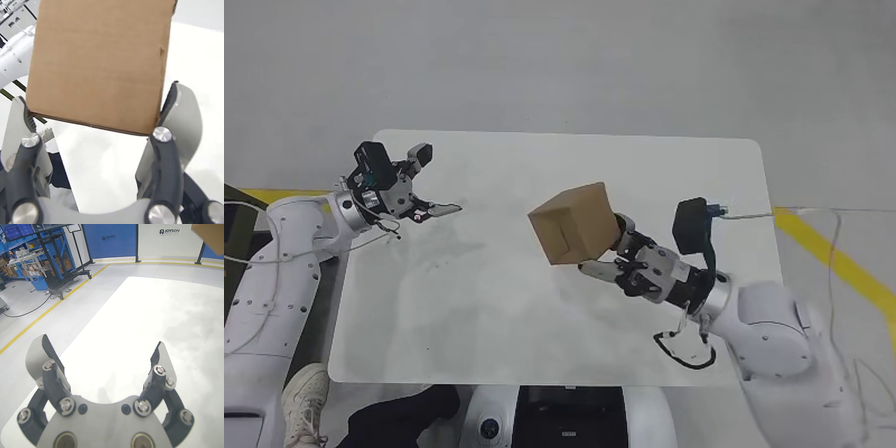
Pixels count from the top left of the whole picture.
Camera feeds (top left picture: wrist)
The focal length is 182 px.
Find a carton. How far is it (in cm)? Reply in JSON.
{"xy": [98, 55], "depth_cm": 10.0}
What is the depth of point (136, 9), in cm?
9.6
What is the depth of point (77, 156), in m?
0.533
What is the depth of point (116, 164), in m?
0.447
